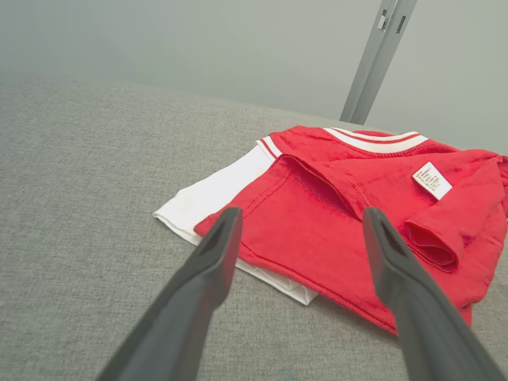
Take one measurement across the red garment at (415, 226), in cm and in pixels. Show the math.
Real size ≈ 19.7 cm
Edges: (276, 159), (496, 266)
Size in the image = sqrt((496 - 276)^2 + (266 - 159)^2) = 245 px
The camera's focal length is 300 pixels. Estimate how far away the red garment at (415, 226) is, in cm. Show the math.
Depth = focal length * real size / size in the image = 300 * 19.7 / 245 = 24.1 cm
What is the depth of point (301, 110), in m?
0.731
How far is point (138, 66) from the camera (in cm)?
62.1
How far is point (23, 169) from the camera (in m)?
0.211
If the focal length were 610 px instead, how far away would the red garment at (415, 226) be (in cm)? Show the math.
Depth = focal length * real size / size in the image = 610 * 19.7 / 245 = 49.0 cm
